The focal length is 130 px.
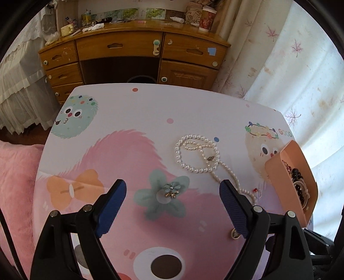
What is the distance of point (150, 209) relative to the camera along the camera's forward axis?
0.159 m

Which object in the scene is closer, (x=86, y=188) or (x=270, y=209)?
(x=86, y=188)

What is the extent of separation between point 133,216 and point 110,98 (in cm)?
22.5

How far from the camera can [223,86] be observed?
63.1 cm

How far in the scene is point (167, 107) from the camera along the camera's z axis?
0.251 metres

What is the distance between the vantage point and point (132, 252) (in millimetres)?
124

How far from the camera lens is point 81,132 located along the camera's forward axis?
0.641 ft

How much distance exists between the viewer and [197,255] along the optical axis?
132mm

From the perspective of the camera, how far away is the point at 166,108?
24.9 centimetres

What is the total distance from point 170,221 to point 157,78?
739 millimetres

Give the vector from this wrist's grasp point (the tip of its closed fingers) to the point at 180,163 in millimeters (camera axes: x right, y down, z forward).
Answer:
(14, -9, 64)

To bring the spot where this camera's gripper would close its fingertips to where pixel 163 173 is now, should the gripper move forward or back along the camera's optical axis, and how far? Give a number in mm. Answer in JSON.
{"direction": "forward", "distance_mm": 55}

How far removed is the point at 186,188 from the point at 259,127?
247 mm

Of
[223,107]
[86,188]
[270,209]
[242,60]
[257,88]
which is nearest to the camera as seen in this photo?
[86,188]

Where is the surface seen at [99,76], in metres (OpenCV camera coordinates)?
(-0.498, -0.484, 0.721)

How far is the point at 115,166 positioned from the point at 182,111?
0.158 m

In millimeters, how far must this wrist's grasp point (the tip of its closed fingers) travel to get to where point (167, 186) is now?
52

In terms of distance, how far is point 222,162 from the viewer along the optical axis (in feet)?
0.680

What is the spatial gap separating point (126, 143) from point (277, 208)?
310mm

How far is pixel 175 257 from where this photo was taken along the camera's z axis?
0.129 metres

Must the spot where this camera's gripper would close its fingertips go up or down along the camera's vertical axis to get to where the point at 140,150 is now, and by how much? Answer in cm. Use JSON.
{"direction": "up", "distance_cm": 2.8}

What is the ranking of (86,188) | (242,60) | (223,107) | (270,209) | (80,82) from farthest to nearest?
(80,82)
(242,60)
(223,107)
(270,209)
(86,188)

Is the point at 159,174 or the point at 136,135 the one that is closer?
the point at 159,174

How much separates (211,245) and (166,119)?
0.221m

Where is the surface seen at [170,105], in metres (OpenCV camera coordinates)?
(-0.001, -0.082, 0.255)

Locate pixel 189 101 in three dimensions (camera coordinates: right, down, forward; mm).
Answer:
(39, -94, 270)

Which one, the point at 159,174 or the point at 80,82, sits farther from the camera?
the point at 80,82
